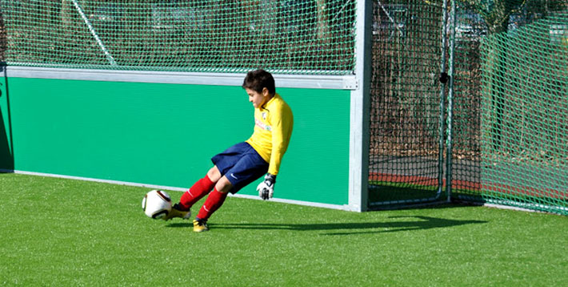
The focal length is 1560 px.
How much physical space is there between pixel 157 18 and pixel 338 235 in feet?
23.2

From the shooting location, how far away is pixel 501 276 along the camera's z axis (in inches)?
428

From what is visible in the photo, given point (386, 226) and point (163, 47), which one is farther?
point (163, 47)

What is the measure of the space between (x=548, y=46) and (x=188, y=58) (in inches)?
174

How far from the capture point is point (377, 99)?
17.2m

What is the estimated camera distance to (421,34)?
55.6 feet

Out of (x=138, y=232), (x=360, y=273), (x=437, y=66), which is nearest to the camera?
(x=360, y=273)

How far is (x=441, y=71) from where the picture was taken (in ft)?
56.4

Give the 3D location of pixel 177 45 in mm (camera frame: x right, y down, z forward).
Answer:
(-1347, -1236, 19641)

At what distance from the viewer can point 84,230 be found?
1375 cm

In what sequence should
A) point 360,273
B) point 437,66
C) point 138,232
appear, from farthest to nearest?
point 437,66 > point 138,232 > point 360,273

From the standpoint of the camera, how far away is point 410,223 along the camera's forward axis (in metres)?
14.9

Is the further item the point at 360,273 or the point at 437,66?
the point at 437,66

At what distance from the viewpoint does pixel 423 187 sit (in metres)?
18.0

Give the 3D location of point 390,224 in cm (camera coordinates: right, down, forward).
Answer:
(100, 77, 1468)

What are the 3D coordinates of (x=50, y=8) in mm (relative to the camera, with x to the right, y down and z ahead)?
(-3169, -1826, 21094)

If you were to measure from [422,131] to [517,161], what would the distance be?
4.77ft

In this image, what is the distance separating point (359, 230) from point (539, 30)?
539 cm

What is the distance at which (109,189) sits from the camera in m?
18.2

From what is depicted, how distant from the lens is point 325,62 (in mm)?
17375

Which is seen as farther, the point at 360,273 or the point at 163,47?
the point at 163,47

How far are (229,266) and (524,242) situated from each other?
3.00m

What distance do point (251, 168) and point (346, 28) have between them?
3427 mm
